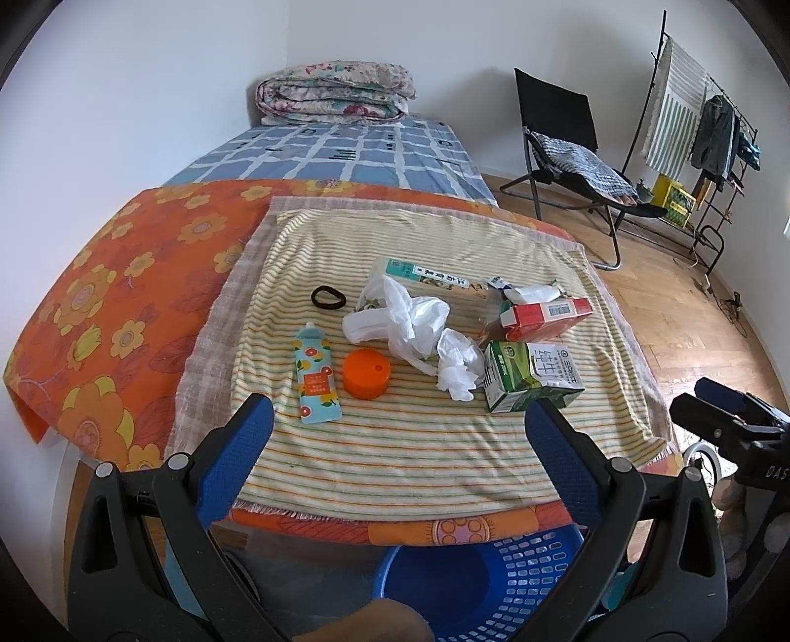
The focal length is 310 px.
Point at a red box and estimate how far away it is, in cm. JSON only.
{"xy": [543, 316], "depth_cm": 28.8}
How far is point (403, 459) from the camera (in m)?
0.25
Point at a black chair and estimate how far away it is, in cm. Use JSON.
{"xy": [558, 107], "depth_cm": 123.9}
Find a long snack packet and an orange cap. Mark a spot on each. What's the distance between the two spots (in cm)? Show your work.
Long snack packet: pixel (424, 274), depth ≈ 33.3 cm
Orange cap: pixel (367, 373), depth ≈ 27.6 cm
Gap in the image plane ≈ 11.3 cm
Depth gap = 33.3 − 27.6 = 5.7 cm
Straight-line distance = √(gap in the image plane² + depth gap²) = √(11.3² + 5.7²) = 12.7 cm
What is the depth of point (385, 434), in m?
0.26
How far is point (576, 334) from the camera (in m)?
0.39
